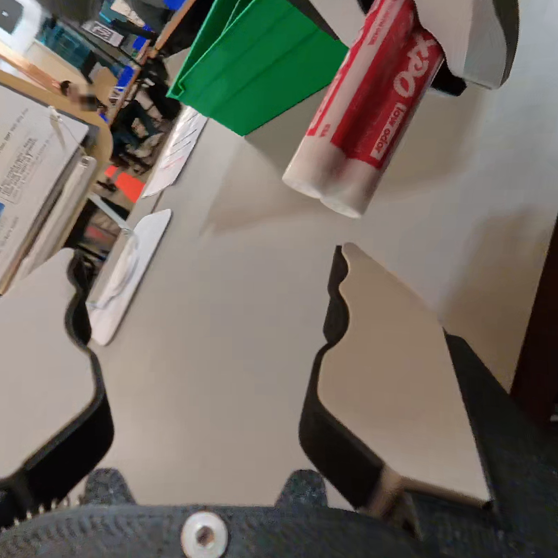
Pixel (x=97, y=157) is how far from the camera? about 19.2 inches
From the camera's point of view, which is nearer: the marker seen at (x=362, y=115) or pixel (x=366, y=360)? pixel (x=366, y=360)
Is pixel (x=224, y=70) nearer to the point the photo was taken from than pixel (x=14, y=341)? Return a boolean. false
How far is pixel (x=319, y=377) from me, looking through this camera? about 3.2 inches
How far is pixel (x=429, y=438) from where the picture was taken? about 2.9 inches
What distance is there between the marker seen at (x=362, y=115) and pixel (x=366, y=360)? about 4.1 inches
